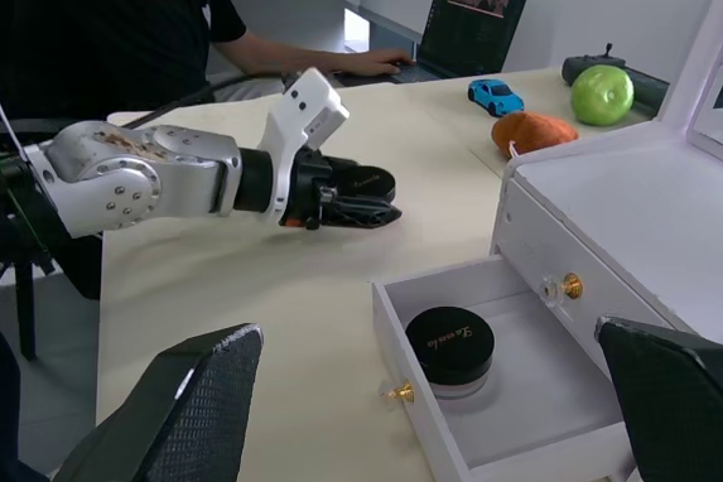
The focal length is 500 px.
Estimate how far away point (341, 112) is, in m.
0.372
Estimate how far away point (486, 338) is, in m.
0.300
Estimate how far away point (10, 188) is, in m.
0.284
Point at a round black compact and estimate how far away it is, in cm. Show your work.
Location: (451, 340)
Edge pixels: (437, 308), (476, 390)
Span in pixels = √((476 − 437)² + (390 − 308)²) = 91 px
True span ≈ 5.6 cm
Depth = focal length × true span / span in pixels = 500 × 5.6 / 91 = 30.8 cm
